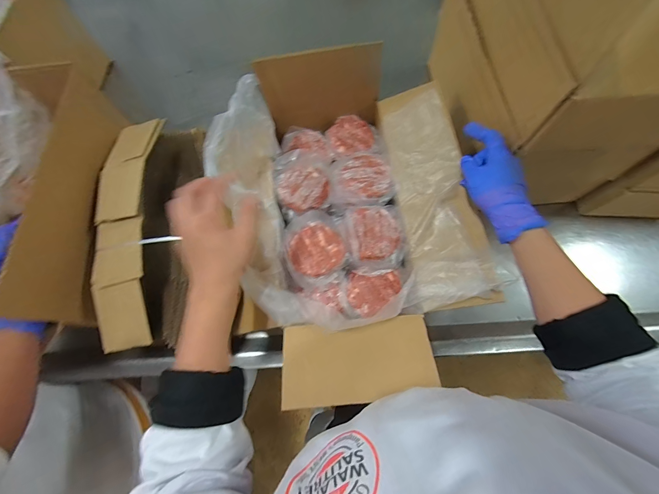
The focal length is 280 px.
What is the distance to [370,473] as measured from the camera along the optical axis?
0.632 feet

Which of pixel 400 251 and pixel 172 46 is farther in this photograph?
pixel 172 46

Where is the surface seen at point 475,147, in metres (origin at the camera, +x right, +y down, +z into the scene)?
(0.246, -0.167, 0.474)

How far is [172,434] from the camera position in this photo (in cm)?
27.6

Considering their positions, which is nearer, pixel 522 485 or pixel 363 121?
pixel 522 485

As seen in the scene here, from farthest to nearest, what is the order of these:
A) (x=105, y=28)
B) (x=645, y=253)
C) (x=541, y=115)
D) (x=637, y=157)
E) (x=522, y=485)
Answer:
(x=105, y=28), (x=645, y=253), (x=637, y=157), (x=541, y=115), (x=522, y=485)

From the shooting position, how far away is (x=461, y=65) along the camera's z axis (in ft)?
1.53

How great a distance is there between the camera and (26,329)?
0.39m

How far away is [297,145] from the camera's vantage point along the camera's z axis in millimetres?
569

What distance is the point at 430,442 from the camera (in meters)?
0.21

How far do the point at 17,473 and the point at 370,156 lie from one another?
675 millimetres

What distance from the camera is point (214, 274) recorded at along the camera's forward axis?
12.23 inches

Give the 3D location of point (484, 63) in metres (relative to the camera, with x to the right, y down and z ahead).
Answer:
(0.229, -0.271, 0.417)

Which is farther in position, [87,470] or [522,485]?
[87,470]

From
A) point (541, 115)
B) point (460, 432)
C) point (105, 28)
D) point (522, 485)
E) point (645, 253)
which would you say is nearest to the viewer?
point (522, 485)

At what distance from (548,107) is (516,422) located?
0.33 meters

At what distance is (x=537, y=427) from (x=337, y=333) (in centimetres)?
23.6

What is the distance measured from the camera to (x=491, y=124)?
0.43 meters

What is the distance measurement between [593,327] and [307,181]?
43.3 cm

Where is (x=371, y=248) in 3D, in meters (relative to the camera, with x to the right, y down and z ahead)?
(0.068, 0.003, 0.461)

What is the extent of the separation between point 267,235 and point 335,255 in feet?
0.39

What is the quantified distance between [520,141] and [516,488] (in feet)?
1.23

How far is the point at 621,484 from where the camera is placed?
172 mm
